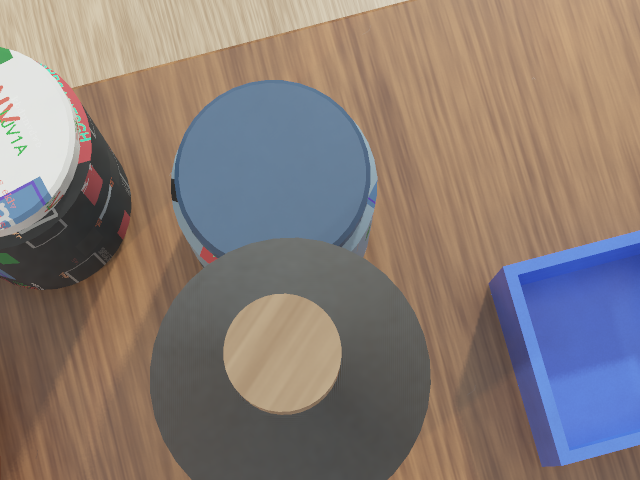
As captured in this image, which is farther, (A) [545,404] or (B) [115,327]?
(B) [115,327]

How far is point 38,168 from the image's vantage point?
51.6 cm

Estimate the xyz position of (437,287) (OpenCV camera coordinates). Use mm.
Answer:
(58, 24, 648)

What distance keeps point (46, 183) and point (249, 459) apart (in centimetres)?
18.6

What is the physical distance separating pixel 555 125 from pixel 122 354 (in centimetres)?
24.6

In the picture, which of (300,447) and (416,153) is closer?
(300,447)

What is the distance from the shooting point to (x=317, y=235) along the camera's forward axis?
535 millimetres

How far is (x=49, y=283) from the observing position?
24.56 inches

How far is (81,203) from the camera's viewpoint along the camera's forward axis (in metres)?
0.544

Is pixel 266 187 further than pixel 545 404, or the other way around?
pixel 545 404

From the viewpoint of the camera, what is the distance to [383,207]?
0.655m

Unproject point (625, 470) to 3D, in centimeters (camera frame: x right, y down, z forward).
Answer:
(14.8, 11.1, 63.1)

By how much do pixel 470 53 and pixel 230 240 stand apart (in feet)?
0.658

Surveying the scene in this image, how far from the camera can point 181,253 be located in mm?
651

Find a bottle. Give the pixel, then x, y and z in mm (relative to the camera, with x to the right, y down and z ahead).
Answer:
(290, 367), at (-7, 32, 330)

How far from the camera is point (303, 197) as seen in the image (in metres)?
0.538

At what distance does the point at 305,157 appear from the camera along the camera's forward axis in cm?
54.1
